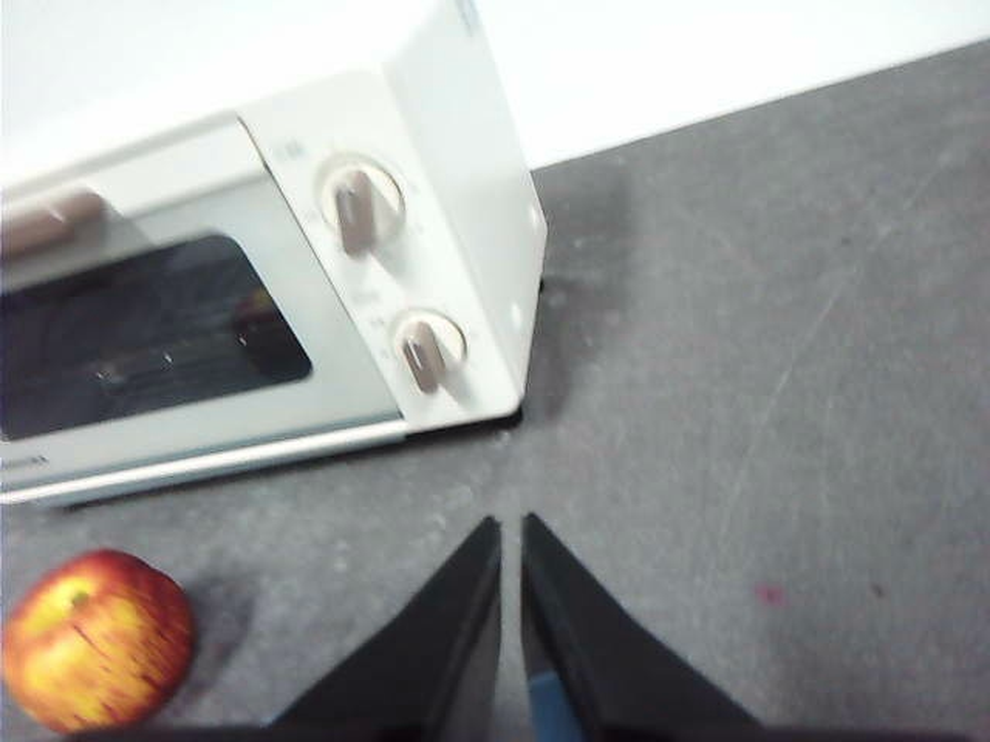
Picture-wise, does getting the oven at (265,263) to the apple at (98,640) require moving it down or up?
Down.
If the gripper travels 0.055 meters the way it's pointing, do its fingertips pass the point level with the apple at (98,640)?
No.
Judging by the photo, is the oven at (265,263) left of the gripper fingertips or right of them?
Left.
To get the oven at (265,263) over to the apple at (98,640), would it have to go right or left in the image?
Left.
